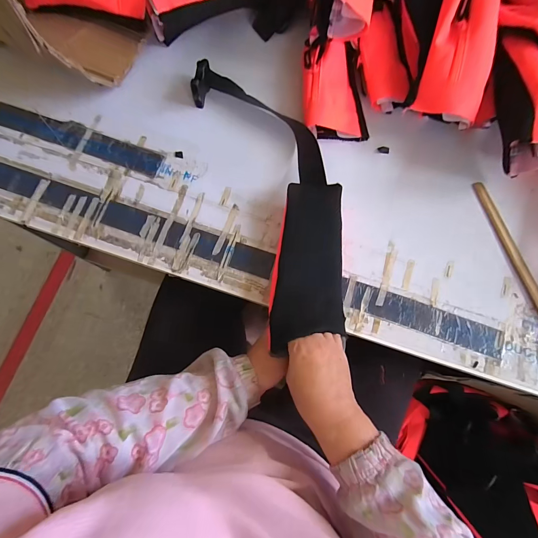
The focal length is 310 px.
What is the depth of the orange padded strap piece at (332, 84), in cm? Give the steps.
Opposite edges: (331, 40), (336, 139)
Physical size ≈ 16.0 cm
Size in the image = √((336 − 331)² + (139 − 40)²) = 99 px
Distance from the camera = focal length × physical size / size in the image = 310 × 16.0 / 99 = 50.1 cm
